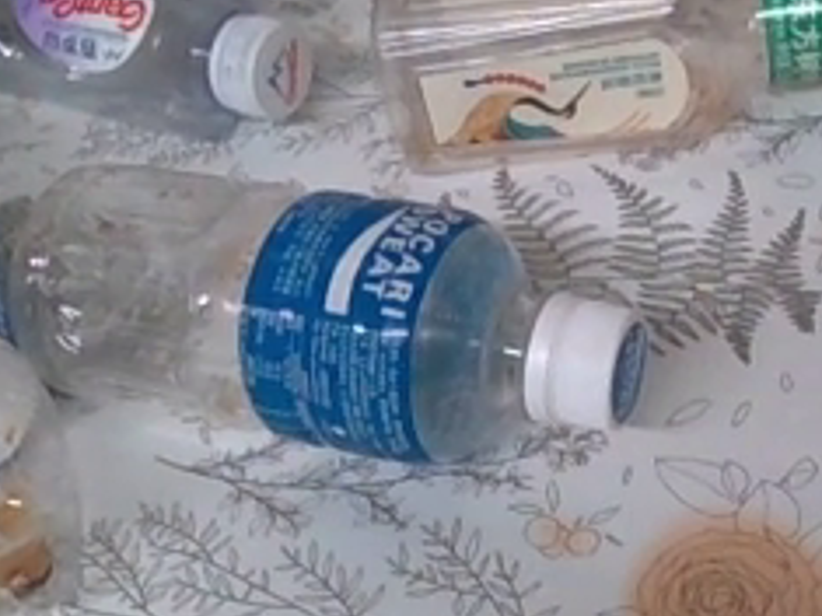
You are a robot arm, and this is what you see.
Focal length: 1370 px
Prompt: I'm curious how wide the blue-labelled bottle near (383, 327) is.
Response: ~6.0 cm

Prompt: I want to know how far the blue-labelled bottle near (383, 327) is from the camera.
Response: ~30.9 cm

